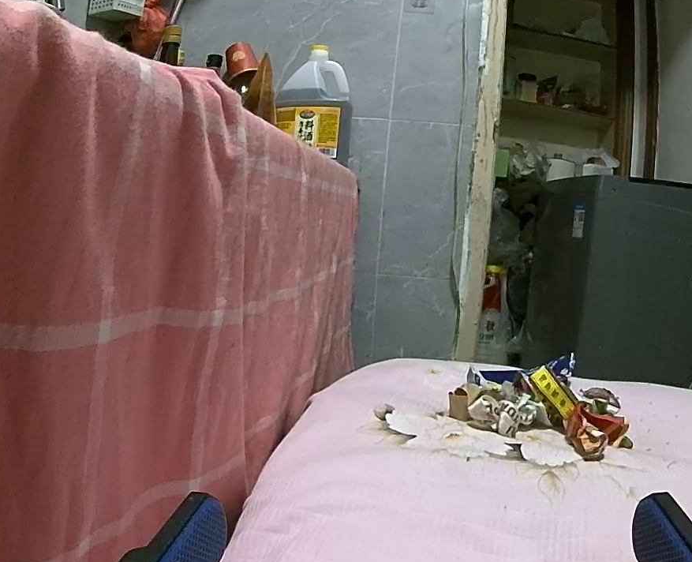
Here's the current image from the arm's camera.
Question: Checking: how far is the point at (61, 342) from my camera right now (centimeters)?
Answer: 15.6

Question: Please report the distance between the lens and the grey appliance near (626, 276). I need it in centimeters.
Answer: 116.0

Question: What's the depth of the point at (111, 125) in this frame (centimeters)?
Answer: 16.3

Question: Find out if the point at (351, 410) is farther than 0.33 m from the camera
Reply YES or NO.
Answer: YES.

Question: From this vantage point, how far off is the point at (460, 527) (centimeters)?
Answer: 24.1

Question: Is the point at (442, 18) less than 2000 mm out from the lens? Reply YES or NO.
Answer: YES.

